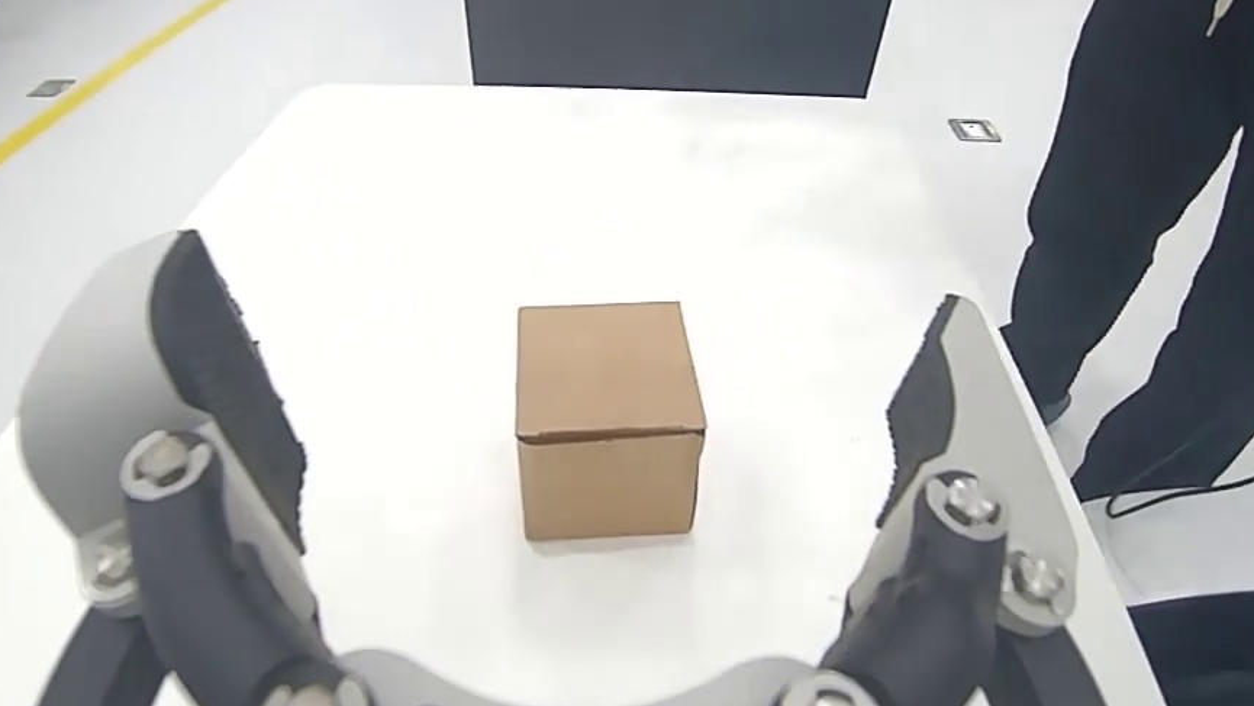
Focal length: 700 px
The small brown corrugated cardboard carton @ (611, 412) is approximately 3.1 inches in width.
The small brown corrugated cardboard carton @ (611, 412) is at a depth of 11.6 inches.
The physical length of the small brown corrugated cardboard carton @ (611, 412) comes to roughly 4.4 inches.
